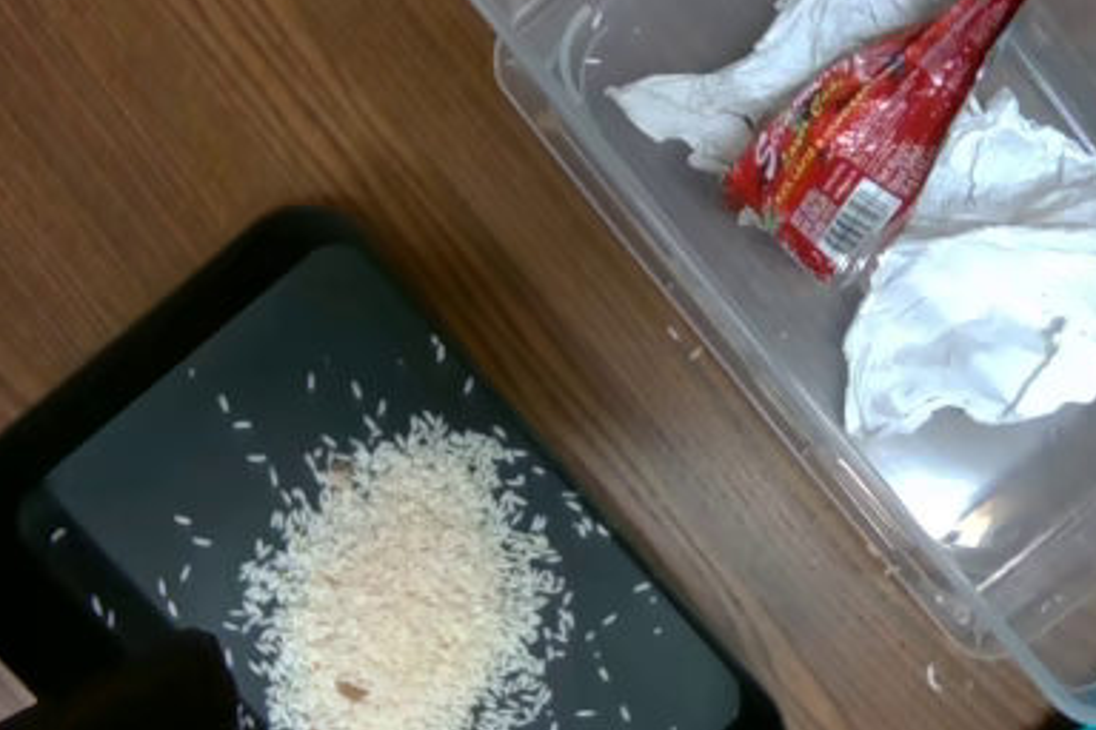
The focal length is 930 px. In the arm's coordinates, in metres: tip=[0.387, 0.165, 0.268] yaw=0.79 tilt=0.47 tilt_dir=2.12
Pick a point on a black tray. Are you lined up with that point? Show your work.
Black tray: at (52, 534)
Spot straight below the gripper: (592, 442)
Offset right in the picture: about -0.202 m
Offset up in the picture: about -0.035 m
Picture right, in the arm's axes = (cos(yaw), sin(yaw)) = (cos(0.79), sin(0.79)) = (0.704, 0.710)
Picture up, in the arm's axes = (-sin(yaw), cos(yaw)) = (-0.710, 0.704)
Move = offset right * picture right + offset up * picture up = -0.202 * (0.704, 0.710) + (-0.035) * (-0.710, 0.704) = (-0.117, -0.168) m
Target = tip + move = (0.387, 0.165) + (-0.117, -0.168) = (0.270, -0.003) m
Distance to move = sqrt((-0.117)^2 + (-0.168)^2) = 0.205 m
Lined up (within 0.02 m)? 0.205 >= 0.02, so no
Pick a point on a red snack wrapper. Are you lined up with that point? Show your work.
Red snack wrapper: at (831, 169)
Spot straight below the gripper: (592, 442)
Offset right in the picture: about 0.086 m
Offset up in the picture: about 0.105 m
Picture right, in the arm's axes = (cos(yaw), sin(yaw)) = (cos(0.79), sin(0.79)) = (0.704, 0.710)
Picture up, in the arm's axes = (-sin(yaw), cos(yaw)) = (-0.710, 0.704)
Move = offset right * picture right + offset up * picture up = 0.086 * (0.704, 0.710) + 0.105 * (-0.710, 0.704) = (-0.014, 0.135) m
Target = tip + move = (0.387, 0.165) + (-0.014, 0.135) = (0.373, 0.300) m
Distance to move = sqrt((-0.014)^2 + 0.135^2) = 0.136 m
Lined up (within 0.02 m)? 0.136 >= 0.02, so no
